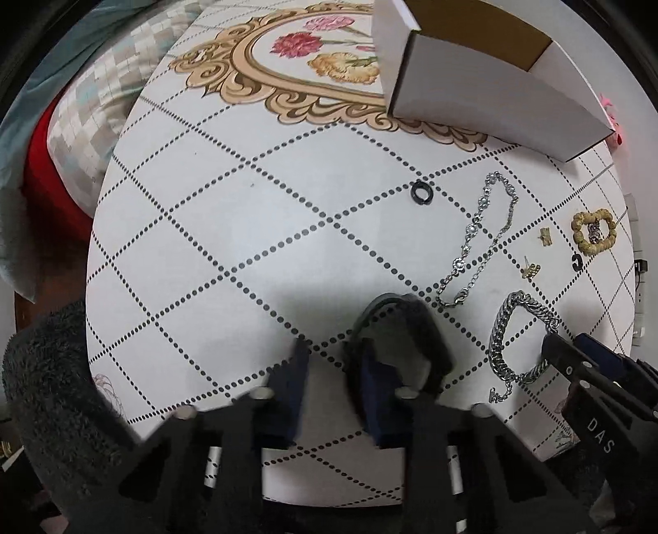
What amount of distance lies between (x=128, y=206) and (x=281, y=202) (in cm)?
12.3

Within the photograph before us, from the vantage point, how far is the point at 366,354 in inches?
4.22

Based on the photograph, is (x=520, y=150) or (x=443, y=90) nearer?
(x=443, y=90)

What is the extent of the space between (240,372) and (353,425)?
7.2 centimetres

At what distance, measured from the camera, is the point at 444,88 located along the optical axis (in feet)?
0.334

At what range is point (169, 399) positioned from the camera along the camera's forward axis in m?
0.129

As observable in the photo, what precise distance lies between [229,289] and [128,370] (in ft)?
0.357

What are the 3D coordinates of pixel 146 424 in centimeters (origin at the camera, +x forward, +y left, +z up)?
(12.7, 13.9, -10.9)

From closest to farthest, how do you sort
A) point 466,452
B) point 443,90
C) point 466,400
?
point 466,452
point 443,90
point 466,400

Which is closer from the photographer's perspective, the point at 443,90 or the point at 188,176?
the point at 443,90

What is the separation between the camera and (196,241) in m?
0.134

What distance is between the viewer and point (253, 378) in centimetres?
13.0

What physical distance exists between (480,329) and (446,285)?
36 mm

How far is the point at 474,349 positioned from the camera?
0.425 ft

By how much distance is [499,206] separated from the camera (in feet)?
0.441

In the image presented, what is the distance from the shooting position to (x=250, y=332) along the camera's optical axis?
13.1 centimetres

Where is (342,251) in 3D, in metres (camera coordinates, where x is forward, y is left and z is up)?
(0.133, -0.006, 0.015)

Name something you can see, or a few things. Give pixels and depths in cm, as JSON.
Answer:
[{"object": "black watch", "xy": [405, 337], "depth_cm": 13.1}]
